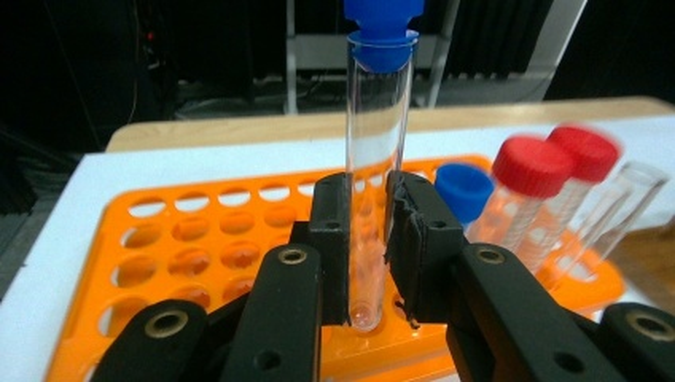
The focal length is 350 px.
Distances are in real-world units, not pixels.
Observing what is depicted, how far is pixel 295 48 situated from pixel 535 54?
70.91 inches

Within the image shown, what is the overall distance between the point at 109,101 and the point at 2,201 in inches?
17.35

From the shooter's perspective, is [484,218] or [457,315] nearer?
[457,315]

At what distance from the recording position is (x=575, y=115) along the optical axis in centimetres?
49.6

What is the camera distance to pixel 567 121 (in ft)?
1.568

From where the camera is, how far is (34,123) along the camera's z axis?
3.584 ft

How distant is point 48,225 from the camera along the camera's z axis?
23.1 centimetres

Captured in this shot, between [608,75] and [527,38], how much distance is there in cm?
129.8

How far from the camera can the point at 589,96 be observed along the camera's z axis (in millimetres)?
1252

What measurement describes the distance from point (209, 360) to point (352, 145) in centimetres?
4.9

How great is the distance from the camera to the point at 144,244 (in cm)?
17.3

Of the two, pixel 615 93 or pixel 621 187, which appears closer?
pixel 621 187

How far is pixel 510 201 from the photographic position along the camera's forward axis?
0.353 ft

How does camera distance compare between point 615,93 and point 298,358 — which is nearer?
point 298,358

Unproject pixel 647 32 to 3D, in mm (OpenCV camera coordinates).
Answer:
(946, -486, 1051)

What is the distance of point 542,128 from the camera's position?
1.337ft

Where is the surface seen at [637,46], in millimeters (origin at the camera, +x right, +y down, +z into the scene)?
(942, -454, 1078)
